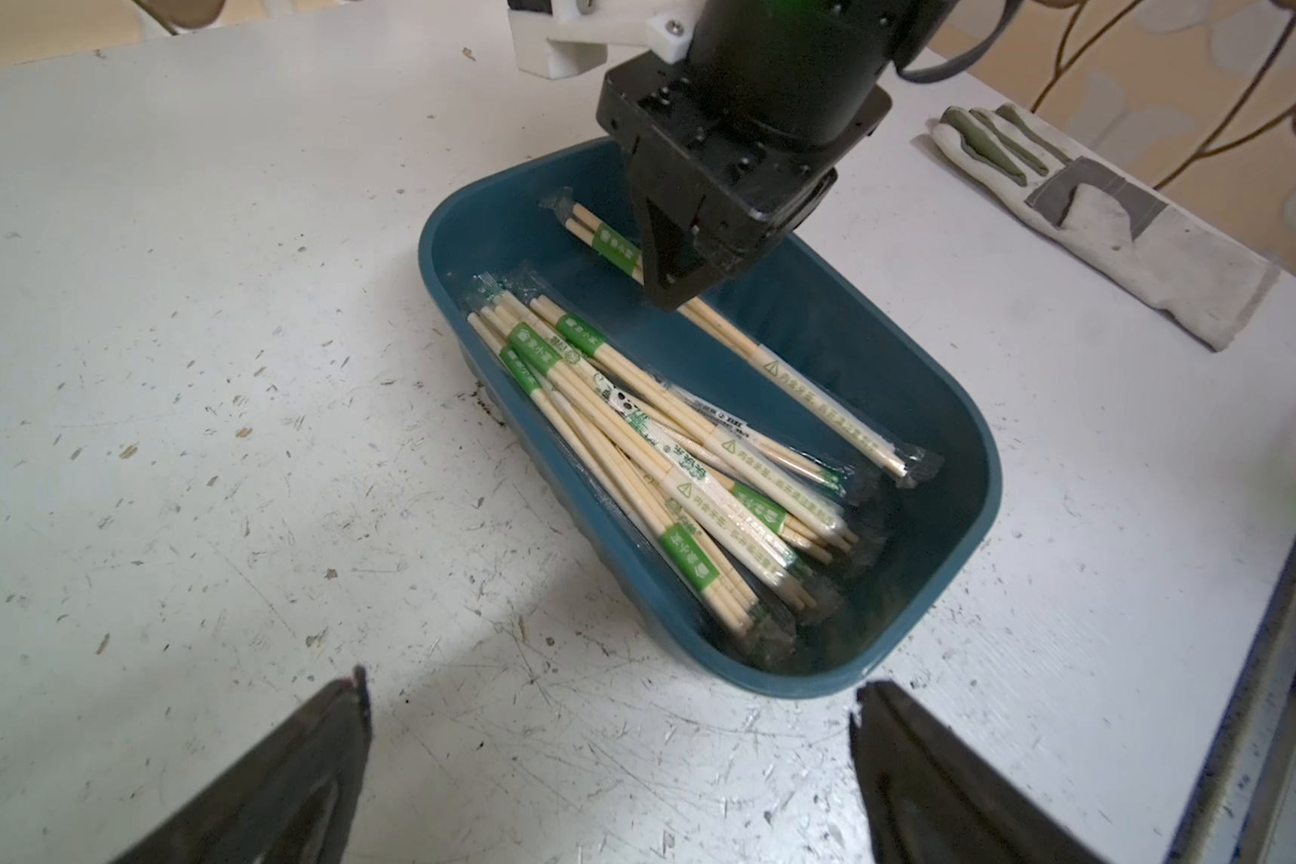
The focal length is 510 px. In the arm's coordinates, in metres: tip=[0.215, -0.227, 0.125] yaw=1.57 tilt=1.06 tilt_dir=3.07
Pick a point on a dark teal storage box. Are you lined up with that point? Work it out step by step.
Dark teal storage box: at (487, 231)
Spot straight below the gripper: (574, 741)
Error right in the image ≈ -0.058 m
Error up in the image ≈ 0.218 m
Image right, in the arm's axes = (cos(yaw), sin(yaw)) = (cos(1.57), sin(1.57)) = (0.001, 1.000)
Image up, in the arm's axes = (-sin(yaw), cos(yaw)) = (-1.000, 0.001)
Move = error right × image right + error up × image up = -0.058 × (0.001, 1.000) + 0.218 × (-1.000, 0.001) = (-0.218, -0.058) m
Target = tip + move = (0.215, -0.227) + (-0.218, -0.058) = (-0.003, -0.285) m
Length of the move = √((-0.218)² + (-0.058)²) = 0.226 m
Lined up (within 0.02 m)? 0.226 ≥ 0.02, so no
